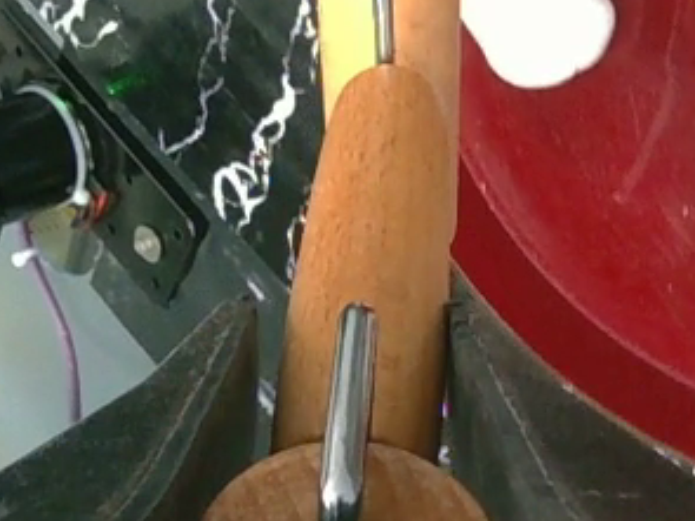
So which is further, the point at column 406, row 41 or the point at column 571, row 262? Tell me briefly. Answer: The more distant is the point at column 571, row 262.
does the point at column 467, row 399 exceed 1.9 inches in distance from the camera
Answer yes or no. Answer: yes
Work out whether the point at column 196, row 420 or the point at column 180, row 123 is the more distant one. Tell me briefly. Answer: Probably the point at column 180, row 123.
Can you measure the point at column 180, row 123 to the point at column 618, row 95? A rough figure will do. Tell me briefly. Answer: Looks like 9 inches.
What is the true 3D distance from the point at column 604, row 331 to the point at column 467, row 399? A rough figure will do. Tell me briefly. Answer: Estimated: 10 inches.
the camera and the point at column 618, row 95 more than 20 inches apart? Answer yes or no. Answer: no
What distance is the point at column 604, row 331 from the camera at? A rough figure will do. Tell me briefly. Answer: It's about 14 inches away.
